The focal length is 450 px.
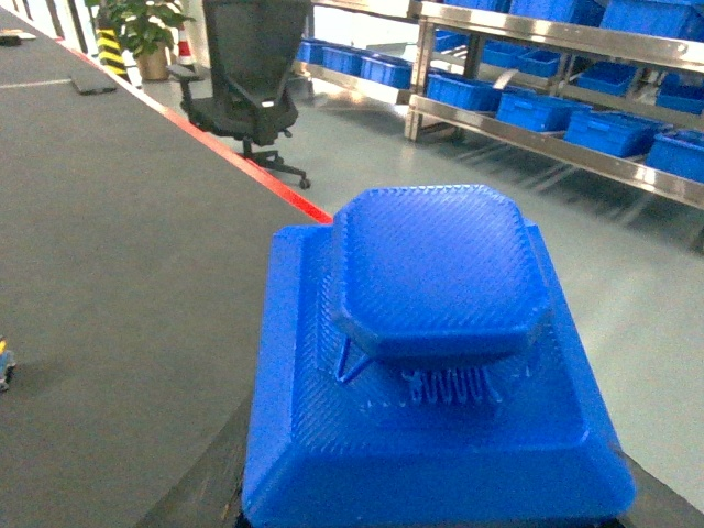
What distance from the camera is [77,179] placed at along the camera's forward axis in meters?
0.725

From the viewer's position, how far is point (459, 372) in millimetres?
62

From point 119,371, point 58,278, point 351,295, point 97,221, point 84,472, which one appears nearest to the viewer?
point 351,295

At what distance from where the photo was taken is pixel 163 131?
3.052 ft

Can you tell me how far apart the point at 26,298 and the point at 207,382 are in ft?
0.805

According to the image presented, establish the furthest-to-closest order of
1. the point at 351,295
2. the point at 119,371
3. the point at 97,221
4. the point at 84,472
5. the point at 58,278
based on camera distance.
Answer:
the point at 97,221 → the point at 58,278 → the point at 119,371 → the point at 84,472 → the point at 351,295

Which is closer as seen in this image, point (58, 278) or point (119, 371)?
point (119, 371)

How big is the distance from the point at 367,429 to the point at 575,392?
3.0 centimetres

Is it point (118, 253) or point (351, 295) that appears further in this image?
point (118, 253)

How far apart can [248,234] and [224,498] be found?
1.920 feet

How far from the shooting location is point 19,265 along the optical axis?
0.524 metres

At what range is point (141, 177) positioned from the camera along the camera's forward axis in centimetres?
75.0

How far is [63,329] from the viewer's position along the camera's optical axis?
1.449 ft

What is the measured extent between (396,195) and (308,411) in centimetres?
3.5

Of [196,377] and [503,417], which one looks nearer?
[503,417]

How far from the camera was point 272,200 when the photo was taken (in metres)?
0.712

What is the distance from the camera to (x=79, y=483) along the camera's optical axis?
318mm

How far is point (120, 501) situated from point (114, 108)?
3.224 ft

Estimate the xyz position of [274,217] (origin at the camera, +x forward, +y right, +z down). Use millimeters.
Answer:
(671, -135, -88)

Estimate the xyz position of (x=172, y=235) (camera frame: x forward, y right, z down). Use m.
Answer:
(0.605, -0.262, -0.054)

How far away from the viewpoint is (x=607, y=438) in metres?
0.062

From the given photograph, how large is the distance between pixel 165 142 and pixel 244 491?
3.117 ft

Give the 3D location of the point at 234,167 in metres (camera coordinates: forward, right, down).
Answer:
(0.807, -0.235, -0.197)
